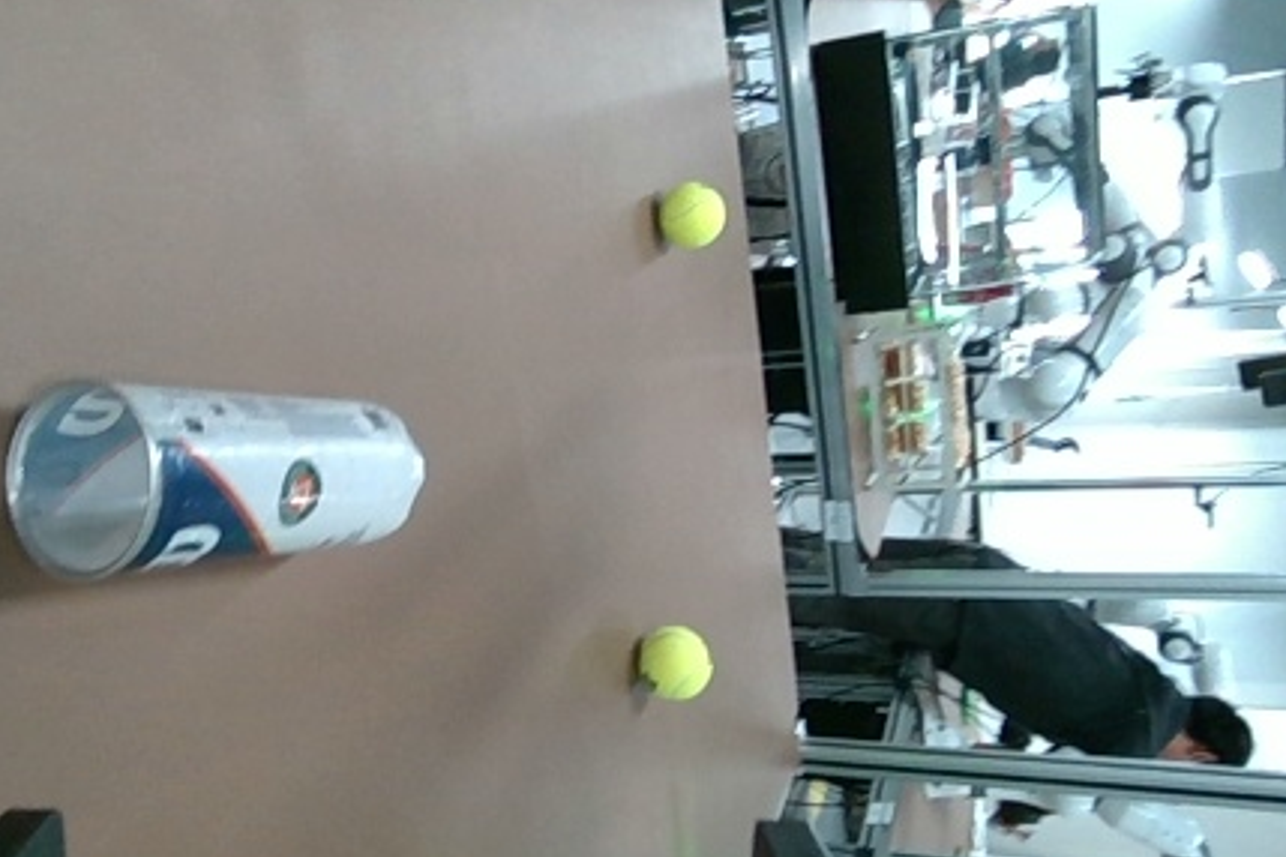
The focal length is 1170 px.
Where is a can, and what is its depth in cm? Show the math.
Location: (256, 471)
Opposite edges: (215, 394), (215, 555)
Size in the image = 555 - 394 = 161 px
Actual size ~ 7.0 cm
Distance from the camera = focal length * actual size / size in the image = 1170 * 7.0 / 161 = 50.9 cm
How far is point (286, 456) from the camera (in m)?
0.529
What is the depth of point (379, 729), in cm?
68.8
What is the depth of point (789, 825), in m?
0.145
